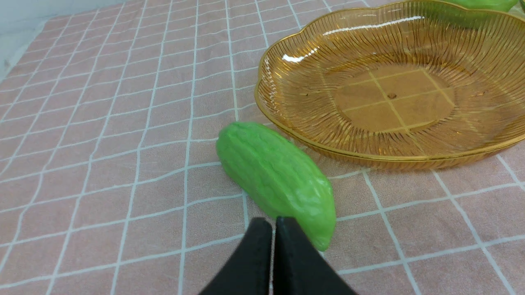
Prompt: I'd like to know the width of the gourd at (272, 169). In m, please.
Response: 0.048 m

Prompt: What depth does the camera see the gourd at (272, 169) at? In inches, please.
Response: 9.3 in

